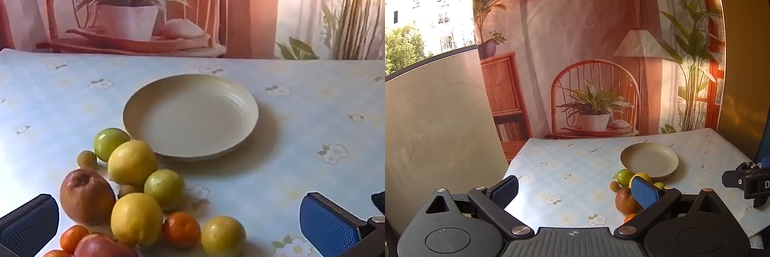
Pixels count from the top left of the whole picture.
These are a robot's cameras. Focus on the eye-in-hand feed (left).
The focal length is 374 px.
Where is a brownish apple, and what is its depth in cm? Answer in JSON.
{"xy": [87, 196], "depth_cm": 38.3}
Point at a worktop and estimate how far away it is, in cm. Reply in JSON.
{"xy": [321, 120], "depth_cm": 53.9}
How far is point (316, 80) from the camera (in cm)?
62.8
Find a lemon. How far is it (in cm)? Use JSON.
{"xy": [137, 219], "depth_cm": 35.7}
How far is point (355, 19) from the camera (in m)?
0.729
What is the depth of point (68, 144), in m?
0.524
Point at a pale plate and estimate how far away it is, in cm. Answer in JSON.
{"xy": [196, 85], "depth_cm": 60.4}
